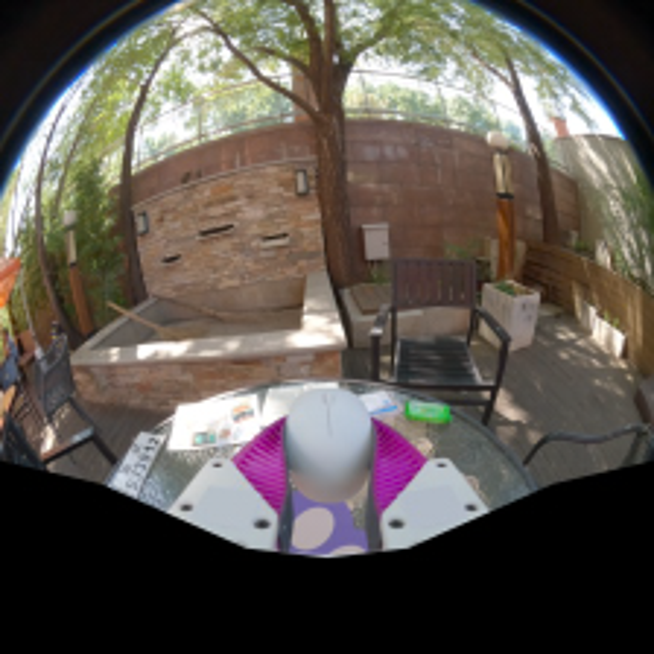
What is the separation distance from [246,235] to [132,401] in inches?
88.09

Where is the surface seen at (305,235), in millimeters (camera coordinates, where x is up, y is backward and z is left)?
(1082, -2901, 265)

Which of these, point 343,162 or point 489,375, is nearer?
point 489,375

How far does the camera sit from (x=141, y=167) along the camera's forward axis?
2.46m

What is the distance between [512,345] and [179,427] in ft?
7.70

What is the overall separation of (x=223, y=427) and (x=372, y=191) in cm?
322.9

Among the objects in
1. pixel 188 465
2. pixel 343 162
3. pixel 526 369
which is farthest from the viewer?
pixel 343 162

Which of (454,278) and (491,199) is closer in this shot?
(454,278)

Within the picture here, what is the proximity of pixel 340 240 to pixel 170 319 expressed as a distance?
2573mm

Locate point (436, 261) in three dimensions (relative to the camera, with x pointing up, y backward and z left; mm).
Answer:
(345, -1243, -579)

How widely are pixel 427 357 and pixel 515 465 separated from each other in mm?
909

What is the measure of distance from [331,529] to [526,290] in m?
2.45

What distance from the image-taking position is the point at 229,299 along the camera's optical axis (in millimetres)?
3136

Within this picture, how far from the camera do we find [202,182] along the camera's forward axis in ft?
8.25

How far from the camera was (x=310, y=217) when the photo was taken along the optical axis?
282.1cm

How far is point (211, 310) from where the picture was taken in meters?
3.06

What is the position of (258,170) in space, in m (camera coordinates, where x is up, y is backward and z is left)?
(1.836, -2.536, 0.816)

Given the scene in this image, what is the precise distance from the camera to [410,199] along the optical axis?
9.771ft

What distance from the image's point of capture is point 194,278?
300.9cm

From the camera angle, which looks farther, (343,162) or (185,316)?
(185,316)

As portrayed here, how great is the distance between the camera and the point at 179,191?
2515 millimetres

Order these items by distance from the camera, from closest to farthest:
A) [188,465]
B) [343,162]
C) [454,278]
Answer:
1. [188,465]
2. [454,278]
3. [343,162]

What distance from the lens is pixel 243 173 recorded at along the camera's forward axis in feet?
8.31
